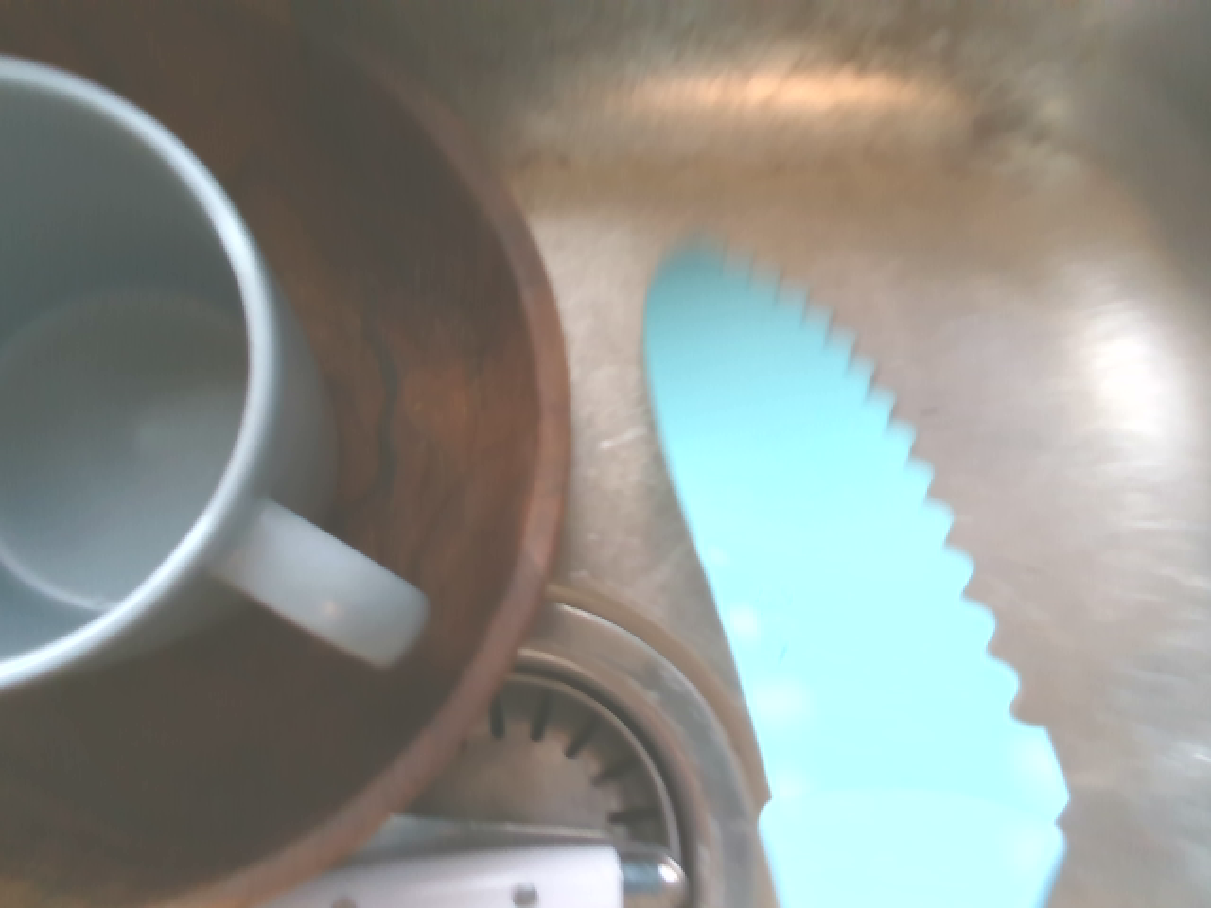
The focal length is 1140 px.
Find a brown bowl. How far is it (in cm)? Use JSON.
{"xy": [445, 362], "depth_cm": 23.5}
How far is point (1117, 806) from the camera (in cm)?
24.9
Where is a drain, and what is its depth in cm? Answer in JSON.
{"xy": [587, 755], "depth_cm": 25.0}
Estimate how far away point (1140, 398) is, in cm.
26.4
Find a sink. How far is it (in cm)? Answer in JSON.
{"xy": [1060, 284], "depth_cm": 26.7}
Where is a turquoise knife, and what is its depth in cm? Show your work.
Position in the image: (852, 627)
Opposite edges: (721, 614), (959, 554)
Size in pixels = sqrt((959 - 721)**2 + (614 - 554)**2) = 245 px
Real size ~ 5.5 cm
Distance = focal length * real size / size in pixels = 1140 * 5.5 / 245 = 25.6 cm
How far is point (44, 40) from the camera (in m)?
0.221
